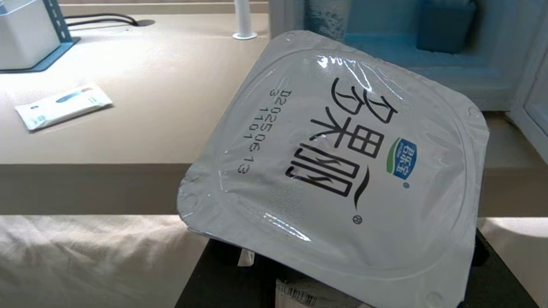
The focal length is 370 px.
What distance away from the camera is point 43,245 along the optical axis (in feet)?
2.71

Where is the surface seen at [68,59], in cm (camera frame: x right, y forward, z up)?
(-42.4, 81.2, 19.4)

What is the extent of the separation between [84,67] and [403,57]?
2.024ft

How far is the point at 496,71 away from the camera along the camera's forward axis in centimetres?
54.1

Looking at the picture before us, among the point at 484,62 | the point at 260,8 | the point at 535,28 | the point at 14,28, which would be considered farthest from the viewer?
the point at 260,8

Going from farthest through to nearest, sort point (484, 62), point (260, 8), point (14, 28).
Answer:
1. point (260, 8)
2. point (14, 28)
3. point (484, 62)

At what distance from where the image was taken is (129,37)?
918 millimetres

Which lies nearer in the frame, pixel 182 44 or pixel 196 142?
pixel 196 142

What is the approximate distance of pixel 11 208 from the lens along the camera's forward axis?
0.55 meters

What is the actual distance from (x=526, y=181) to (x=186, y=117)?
0.49m

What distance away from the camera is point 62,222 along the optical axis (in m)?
0.84

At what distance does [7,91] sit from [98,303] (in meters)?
0.47

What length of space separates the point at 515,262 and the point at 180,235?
0.68 meters

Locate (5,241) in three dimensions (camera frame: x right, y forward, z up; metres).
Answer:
(-0.586, 0.845, -0.194)

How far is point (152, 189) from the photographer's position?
521 mm

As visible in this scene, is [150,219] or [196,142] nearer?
[196,142]

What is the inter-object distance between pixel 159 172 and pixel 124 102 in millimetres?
198

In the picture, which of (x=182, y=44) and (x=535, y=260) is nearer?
(x=535, y=260)

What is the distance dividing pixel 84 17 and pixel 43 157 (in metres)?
0.65

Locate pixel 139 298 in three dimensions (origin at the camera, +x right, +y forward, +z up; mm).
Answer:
(-293, 813, -316)

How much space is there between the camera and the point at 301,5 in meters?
0.53

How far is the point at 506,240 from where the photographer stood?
67.9 centimetres

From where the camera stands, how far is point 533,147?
1.563ft
